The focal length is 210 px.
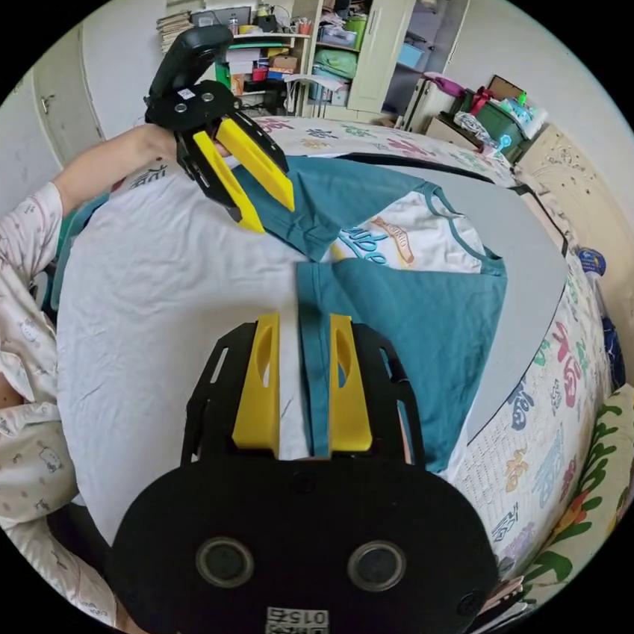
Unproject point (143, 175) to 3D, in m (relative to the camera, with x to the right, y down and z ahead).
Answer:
(-0.426, -0.363, 0.344)

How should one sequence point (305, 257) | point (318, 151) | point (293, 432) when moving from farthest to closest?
point (318, 151) → point (305, 257) → point (293, 432)

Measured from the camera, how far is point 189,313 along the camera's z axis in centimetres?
24.1

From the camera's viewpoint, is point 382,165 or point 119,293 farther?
point 382,165

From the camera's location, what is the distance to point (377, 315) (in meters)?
0.271

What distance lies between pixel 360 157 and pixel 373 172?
4.31 inches

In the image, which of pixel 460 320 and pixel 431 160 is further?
pixel 431 160

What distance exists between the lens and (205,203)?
12.45 inches

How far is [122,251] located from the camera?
25.8 centimetres

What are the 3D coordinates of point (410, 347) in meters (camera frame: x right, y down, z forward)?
(0.123, 0.039, 0.262)

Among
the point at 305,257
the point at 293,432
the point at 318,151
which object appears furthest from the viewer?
the point at 318,151

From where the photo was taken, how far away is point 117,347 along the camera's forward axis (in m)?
0.205

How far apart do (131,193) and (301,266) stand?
449 millimetres

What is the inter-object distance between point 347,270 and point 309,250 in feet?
0.206

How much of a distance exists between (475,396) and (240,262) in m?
0.395

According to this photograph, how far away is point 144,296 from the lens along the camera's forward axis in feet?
0.781

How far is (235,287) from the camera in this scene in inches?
10.39

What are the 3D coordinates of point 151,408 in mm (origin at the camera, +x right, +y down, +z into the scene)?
(-196, 110, 189)

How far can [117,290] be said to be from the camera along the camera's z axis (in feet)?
0.764

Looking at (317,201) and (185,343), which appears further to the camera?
(317,201)

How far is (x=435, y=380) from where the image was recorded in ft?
0.825

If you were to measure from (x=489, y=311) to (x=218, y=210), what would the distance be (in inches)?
20.39

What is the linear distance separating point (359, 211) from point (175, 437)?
0.441 metres
